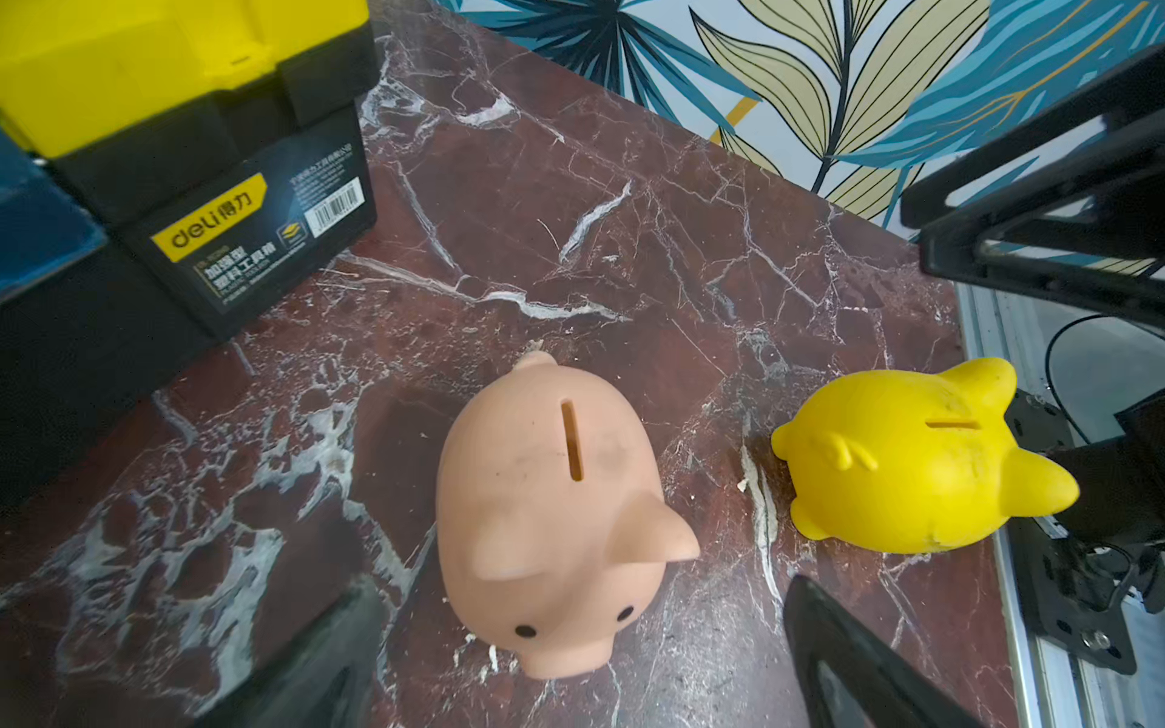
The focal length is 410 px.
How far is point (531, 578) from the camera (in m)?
0.134
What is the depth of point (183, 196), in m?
0.178
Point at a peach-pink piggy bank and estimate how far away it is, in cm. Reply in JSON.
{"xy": [560, 532], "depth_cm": 14.1}
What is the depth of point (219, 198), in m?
0.192
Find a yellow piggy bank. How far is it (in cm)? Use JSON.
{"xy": [912, 471], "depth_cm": 20.6}
